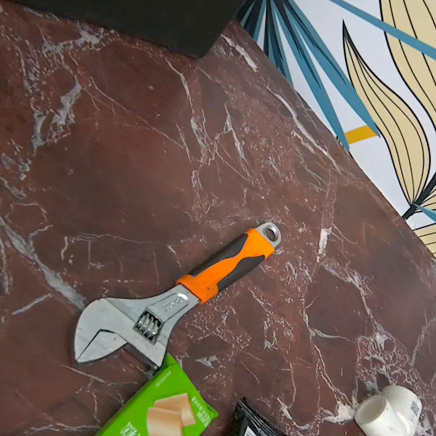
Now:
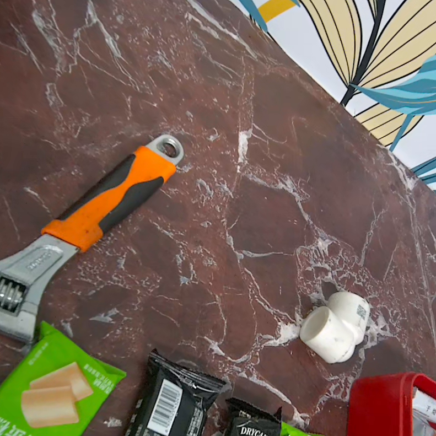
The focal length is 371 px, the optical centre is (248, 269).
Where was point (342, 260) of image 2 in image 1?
[395, 357]
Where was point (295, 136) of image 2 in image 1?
[365, 239]
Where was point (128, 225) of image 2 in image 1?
[232, 289]
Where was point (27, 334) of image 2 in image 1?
[156, 361]
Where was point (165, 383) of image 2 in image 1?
[248, 430]
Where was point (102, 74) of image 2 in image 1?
[229, 169]
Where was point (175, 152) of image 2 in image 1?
[274, 237]
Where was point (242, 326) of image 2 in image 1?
[307, 396]
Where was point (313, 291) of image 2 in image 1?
[369, 379]
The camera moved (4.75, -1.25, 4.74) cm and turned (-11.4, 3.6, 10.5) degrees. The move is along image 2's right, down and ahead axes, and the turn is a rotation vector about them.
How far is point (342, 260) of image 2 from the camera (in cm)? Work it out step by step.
Same point in image 1: (395, 357)
Lens distortion: small, but non-square pixels can throw off triangulation
Estimated depth ~ 38.8 cm
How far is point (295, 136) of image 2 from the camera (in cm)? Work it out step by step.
Same point in image 1: (365, 239)
Lens distortion: small, but non-square pixels can throw off triangulation
Estimated depth ~ 39.8 cm
